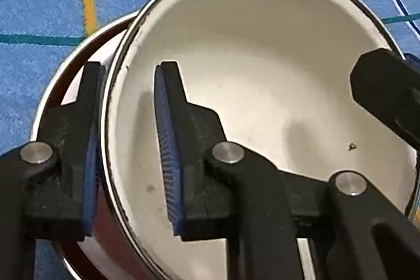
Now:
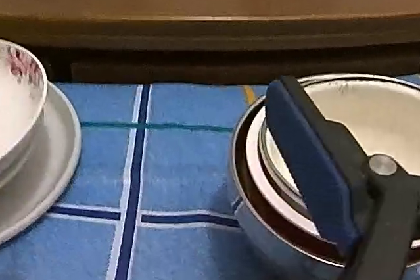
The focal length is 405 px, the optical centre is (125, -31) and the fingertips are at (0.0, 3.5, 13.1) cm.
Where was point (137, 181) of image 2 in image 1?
out of view
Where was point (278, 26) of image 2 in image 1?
out of view
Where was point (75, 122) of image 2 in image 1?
out of view
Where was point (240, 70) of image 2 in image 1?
out of view
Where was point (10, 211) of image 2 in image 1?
out of view
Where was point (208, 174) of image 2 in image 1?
[25, 112]
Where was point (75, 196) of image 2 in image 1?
out of view
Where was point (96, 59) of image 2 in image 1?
out of view
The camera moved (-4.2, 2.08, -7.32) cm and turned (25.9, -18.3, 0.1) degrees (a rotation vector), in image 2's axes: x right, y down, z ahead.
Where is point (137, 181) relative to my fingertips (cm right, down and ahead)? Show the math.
In image 1: out of view, so can't triangulate
Estimated depth ≈ 20.7 cm
Right of the camera ≈ 0.7 cm
Down from the camera ≈ 12.0 cm
Offset = (right, down, depth) − fingertips = (0.7, 12.0, 20.7) − (0.0, 3.5, 13.1) = (0.7, 8.5, 7.6) cm
Would closing now pinch that exact spot? no
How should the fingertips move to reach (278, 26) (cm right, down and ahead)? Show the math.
In image 1: out of view, so can't triangulate
Estimated depth ≈ 30.3 cm
Right of the camera ≈ 12.1 cm
Down from the camera ≈ 4.5 cm
Offset = (right, down, depth) − fingertips = (12.1, 4.5, 30.3) − (0.0, 3.5, 13.1) = (12.1, 1.0, 17.2) cm
Would closing now pinch that exact spot? no
